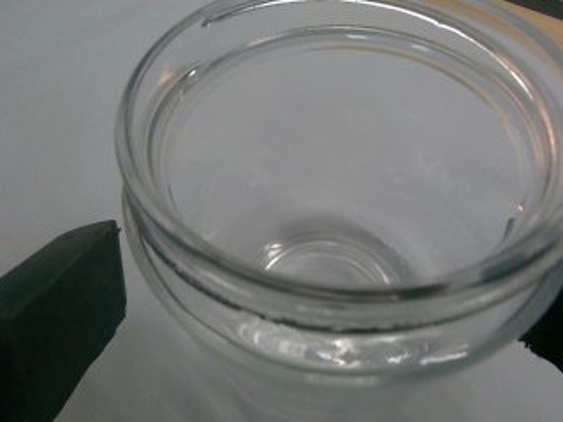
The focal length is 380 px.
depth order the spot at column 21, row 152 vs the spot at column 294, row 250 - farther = The spot at column 21, row 152.
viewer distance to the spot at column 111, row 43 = 260 mm.
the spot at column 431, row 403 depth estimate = 123 mm.
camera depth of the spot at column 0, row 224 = 180 mm.
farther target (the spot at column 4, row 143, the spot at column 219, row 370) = The spot at column 4, row 143.
